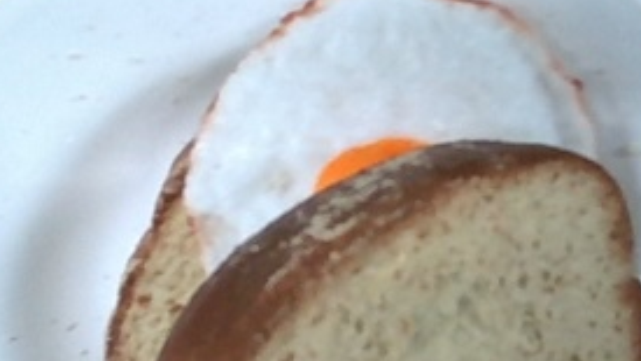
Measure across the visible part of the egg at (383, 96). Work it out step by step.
Real span ≈ 7.7 cm
Endpoints: (192, 154), (545, 48)
Span in the image = √((545 − 192)² + (154 − 48)²) = 369 px
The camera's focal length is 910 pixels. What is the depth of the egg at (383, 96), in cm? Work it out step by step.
Distance = focal length × real span / span in the image = 910 × 7.7 / 369 = 19.0 cm
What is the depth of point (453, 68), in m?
0.183
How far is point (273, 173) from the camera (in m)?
0.190
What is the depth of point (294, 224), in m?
0.139
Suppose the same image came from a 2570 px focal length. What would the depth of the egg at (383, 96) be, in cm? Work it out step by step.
Distance = focal length × real span / span in the image = 2570 × 7.7 / 369 = 53.6 cm
